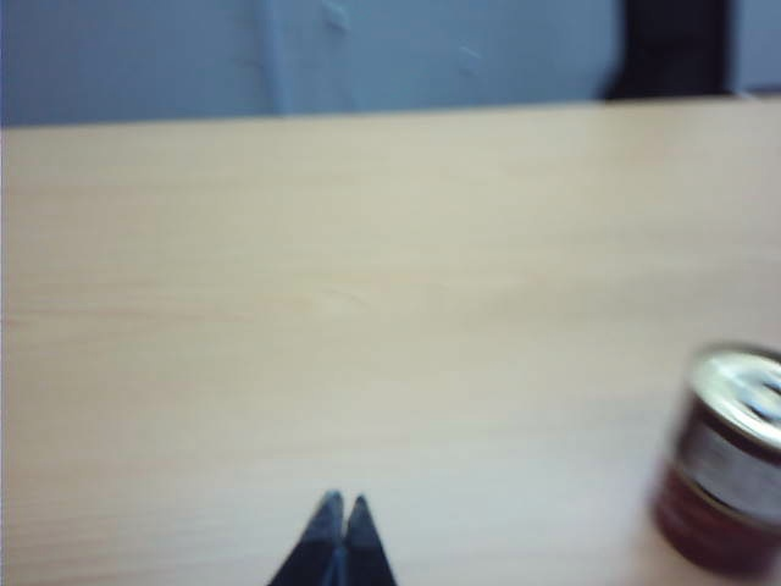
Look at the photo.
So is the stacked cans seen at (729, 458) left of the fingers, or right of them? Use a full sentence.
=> Relative to the end effector, the stacked cans seen at (729, 458) falls on the right.
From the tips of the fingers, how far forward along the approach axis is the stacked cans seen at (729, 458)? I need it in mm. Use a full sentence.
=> The fingertips would draw level with the stacked cans seen at (729, 458) after a forward move of 83mm.
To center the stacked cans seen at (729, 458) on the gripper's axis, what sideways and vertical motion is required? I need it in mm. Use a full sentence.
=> Aligning the claw with the stacked cans seen at (729, 458) in the tool frame takes 126mm right and 69mm down.
